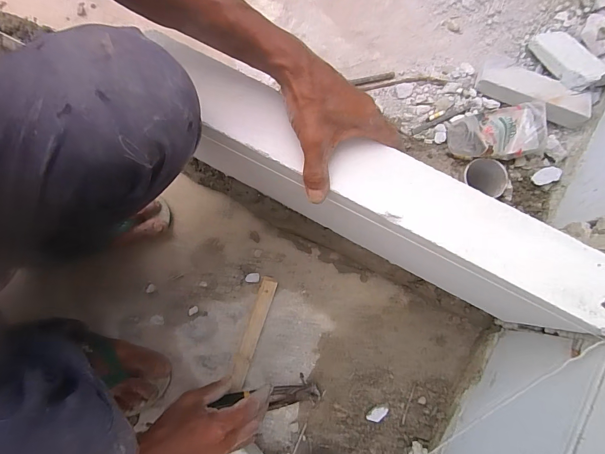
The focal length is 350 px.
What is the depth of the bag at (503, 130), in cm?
61.8
